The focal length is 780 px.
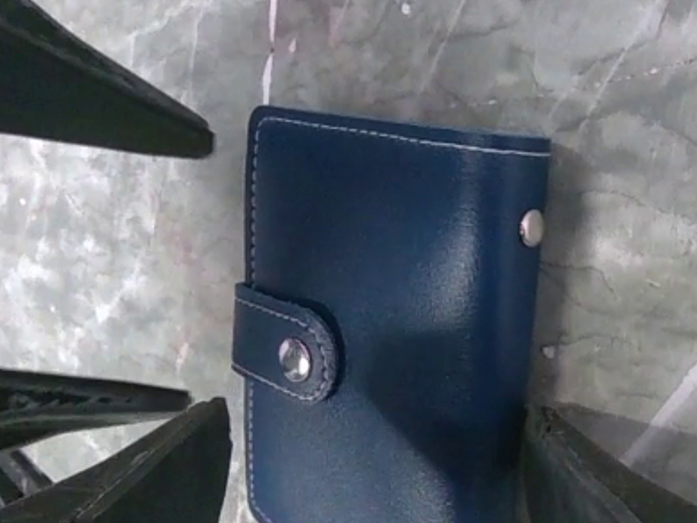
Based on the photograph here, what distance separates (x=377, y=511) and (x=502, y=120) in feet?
0.27

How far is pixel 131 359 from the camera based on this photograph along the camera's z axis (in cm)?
26.9

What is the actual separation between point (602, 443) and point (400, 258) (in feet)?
0.17

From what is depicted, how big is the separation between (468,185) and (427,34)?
0.04 m

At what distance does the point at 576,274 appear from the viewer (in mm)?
140

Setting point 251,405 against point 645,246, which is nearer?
point 645,246

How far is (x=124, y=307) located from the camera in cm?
26.7

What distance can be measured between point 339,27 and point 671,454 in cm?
11.4

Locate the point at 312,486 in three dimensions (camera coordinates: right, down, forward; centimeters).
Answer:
(-0.8, 5.1, 17.5)

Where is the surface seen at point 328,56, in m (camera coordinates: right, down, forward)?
(-0.004, -0.046, 0.181)

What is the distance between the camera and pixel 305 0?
0.608 feet

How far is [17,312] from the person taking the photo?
338 mm

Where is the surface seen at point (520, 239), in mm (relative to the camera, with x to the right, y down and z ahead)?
(30, -4, 135)

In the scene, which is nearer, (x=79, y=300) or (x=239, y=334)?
(x=239, y=334)

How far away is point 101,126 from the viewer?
0.19 meters

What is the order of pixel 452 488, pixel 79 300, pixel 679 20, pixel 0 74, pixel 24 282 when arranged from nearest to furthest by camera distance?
pixel 679 20
pixel 452 488
pixel 0 74
pixel 79 300
pixel 24 282

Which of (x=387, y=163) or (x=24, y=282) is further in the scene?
(x=24, y=282)

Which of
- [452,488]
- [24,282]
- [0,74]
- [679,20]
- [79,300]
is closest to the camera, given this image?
[679,20]

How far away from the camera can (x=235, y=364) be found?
0.610 feet

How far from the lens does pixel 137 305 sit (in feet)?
0.86

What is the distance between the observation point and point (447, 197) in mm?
138

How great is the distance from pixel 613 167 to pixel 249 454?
0.11 metres

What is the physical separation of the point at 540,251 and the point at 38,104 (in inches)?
4.57
